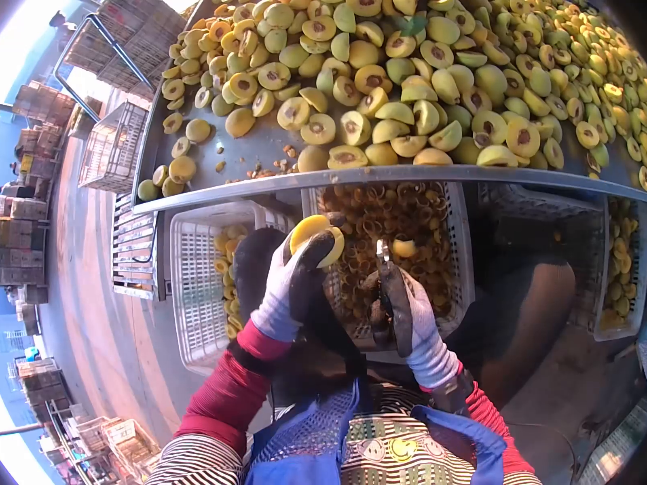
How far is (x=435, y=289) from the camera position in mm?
593

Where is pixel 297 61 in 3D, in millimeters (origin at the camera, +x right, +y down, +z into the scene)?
(-46, -350, 383)

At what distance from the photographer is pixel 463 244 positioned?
45.9 centimetres

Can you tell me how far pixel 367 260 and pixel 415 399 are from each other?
16.34 inches

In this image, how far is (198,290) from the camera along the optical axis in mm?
787

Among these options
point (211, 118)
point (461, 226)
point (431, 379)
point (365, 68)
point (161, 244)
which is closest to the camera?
point (431, 379)

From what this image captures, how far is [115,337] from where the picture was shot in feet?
4.21

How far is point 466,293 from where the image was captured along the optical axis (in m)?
0.44

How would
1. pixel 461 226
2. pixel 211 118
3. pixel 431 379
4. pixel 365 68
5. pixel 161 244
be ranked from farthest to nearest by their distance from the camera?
1. pixel 161 244
2. pixel 211 118
3. pixel 461 226
4. pixel 365 68
5. pixel 431 379

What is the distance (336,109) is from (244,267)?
1.101 ft

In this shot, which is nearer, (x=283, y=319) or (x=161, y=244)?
(x=283, y=319)

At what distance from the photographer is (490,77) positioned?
0.29 metres

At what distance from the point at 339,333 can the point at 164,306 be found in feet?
4.09

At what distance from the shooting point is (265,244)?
405 mm

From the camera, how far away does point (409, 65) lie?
333mm

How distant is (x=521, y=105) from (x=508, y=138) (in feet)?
0.34

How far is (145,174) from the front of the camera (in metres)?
0.53

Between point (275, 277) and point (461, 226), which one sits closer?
point (275, 277)

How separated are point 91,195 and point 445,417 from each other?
2690 mm

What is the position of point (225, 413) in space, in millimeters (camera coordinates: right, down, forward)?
(-126, 224, 249)

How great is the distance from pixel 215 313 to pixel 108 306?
52.25 inches

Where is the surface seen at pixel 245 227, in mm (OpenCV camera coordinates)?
(-287, -58, 885)
